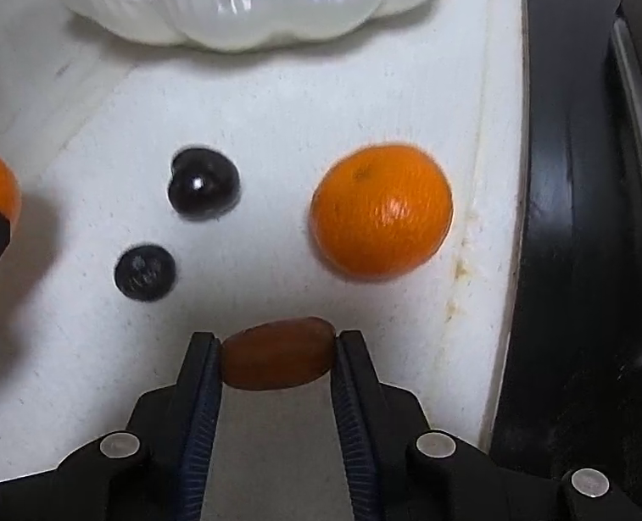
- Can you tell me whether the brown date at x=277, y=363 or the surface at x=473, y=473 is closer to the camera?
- the surface at x=473, y=473
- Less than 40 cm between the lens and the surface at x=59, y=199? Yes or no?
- yes
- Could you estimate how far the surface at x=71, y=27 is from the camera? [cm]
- roughly 30.0 cm
